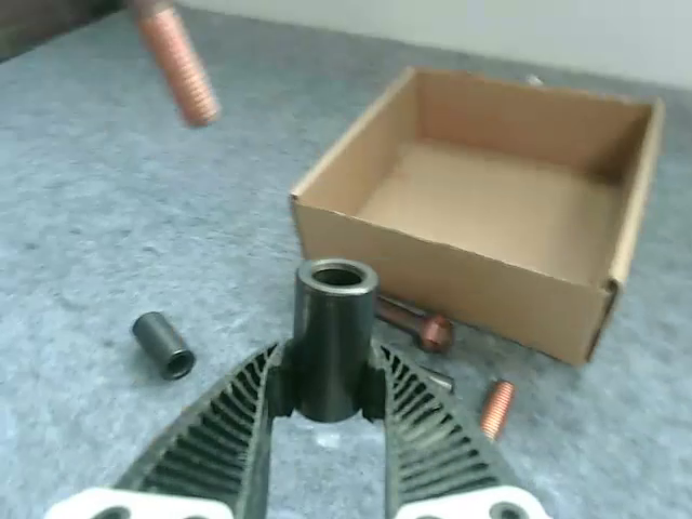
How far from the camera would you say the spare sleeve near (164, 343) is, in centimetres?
about 23.1 centimetres
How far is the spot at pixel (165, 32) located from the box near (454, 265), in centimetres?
about 14.4 centimetres
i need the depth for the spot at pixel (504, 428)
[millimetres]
about 203 millimetres
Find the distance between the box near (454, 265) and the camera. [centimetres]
about 21.4 centimetres
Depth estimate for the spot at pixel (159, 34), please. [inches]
about 4.5 inches
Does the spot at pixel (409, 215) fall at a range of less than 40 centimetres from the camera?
yes
